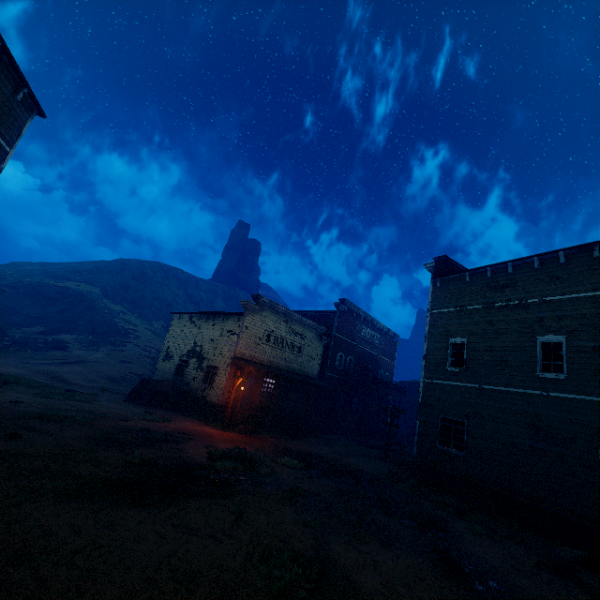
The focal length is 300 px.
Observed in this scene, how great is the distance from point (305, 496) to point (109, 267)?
2587 inches

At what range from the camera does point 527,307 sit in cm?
1352

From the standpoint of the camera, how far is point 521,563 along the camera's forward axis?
8.04 metres

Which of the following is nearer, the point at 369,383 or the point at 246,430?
the point at 246,430

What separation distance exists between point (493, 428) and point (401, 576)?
9.45 metres

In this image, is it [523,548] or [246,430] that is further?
[246,430]

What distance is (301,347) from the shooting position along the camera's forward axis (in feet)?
85.4

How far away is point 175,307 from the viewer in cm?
6525

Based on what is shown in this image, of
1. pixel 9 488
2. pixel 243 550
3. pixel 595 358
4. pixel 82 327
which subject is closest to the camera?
pixel 243 550

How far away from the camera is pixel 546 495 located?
11.0 meters

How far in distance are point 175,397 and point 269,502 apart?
14.6 metres

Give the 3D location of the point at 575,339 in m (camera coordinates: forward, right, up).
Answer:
(11.73, 10.76, -1.56)

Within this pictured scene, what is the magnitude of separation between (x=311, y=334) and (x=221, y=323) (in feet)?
27.6

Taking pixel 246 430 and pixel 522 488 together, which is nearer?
pixel 522 488

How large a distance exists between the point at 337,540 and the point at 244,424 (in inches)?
455

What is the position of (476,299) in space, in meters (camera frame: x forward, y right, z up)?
(15.66, 9.23, 0.02)

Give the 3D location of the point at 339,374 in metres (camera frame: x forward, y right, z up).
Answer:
(30.81, 4.09, -7.65)

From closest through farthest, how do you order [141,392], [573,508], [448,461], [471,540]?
1. [471,540]
2. [573,508]
3. [448,461]
4. [141,392]

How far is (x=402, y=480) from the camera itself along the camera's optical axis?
14305 mm

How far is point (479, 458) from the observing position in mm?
13188

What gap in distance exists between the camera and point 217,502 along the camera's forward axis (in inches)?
294

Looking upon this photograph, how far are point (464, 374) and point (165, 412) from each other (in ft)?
56.7

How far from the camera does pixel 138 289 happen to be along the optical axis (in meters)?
59.1
